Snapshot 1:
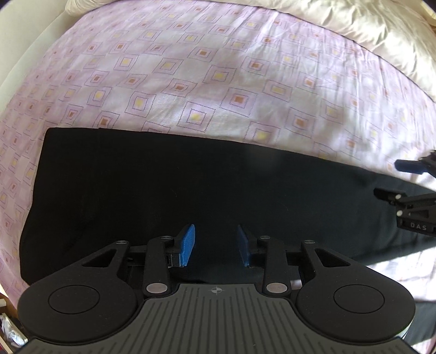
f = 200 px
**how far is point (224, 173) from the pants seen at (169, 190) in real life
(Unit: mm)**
~66 millimetres.

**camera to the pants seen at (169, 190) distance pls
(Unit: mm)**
~229 millimetres.

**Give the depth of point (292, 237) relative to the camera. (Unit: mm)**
~215 millimetres.

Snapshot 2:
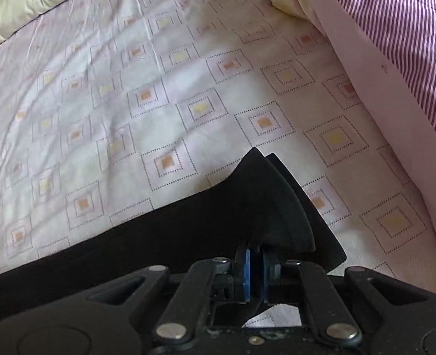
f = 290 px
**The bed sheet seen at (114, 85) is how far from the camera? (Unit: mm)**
~307 millimetres.

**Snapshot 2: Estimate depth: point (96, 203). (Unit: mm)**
~250 millimetres.

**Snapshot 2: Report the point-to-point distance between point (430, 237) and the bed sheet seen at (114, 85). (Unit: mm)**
~350 millimetres.

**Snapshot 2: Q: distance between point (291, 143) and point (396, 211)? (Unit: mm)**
~104 millimetres.

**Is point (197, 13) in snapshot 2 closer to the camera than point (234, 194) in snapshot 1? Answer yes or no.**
No.

